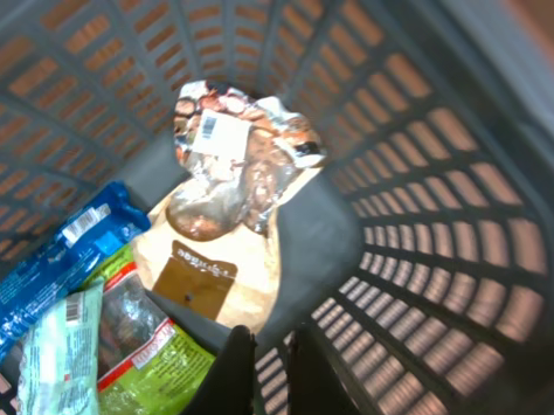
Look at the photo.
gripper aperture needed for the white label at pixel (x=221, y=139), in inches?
That'd be about 1.8 in.

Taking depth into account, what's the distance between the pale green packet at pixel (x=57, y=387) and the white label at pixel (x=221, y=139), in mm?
I'd say 258 mm.

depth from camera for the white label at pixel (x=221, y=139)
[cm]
It's 34.8 cm away.

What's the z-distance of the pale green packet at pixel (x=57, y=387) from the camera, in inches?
12.7 in.

